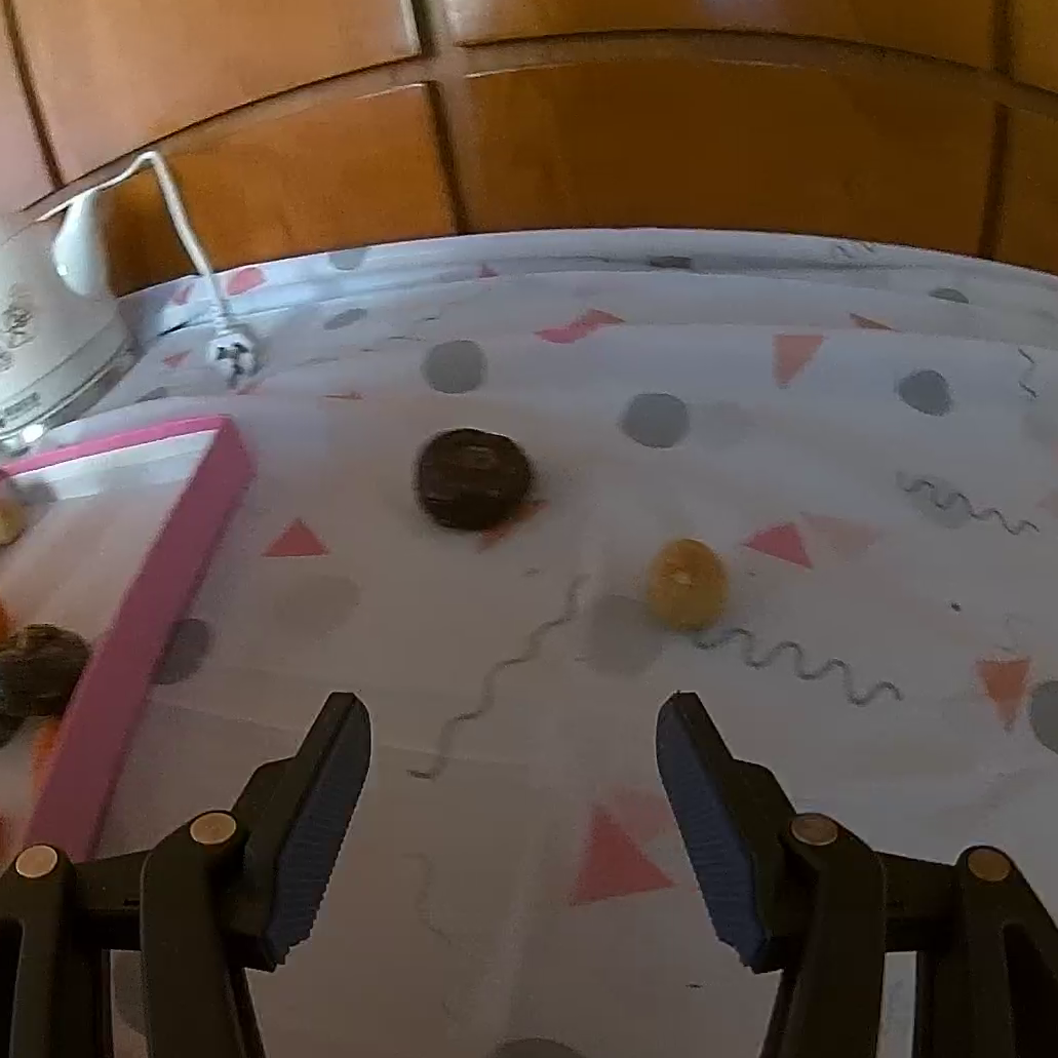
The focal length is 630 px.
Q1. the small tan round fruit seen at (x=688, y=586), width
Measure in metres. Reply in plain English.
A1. The true width of the small tan round fruit seen at (x=688, y=586) is 0.025 metres.

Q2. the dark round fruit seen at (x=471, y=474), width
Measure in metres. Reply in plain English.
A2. The true width of the dark round fruit seen at (x=471, y=474) is 0.042 metres.

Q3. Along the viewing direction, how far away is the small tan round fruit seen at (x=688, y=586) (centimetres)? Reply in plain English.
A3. From the lens, the small tan round fruit seen at (x=688, y=586) is about 18.0 centimetres away.

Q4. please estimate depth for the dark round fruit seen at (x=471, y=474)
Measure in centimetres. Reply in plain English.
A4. The dark round fruit seen at (x=471, y=474) has a depth from the camera of 22.8 centimetres.

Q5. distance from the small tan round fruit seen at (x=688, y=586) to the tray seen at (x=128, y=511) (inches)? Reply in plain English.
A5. Going straight from the small tan round fruit seen at (x=688, y=586) to the tray seen at (x=128, y=511) covers 10.0 inches.

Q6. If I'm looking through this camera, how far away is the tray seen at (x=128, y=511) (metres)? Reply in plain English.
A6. Along the camera's viewing axis, the tray seen at (x=128, y=511) is 0.268 metres out.

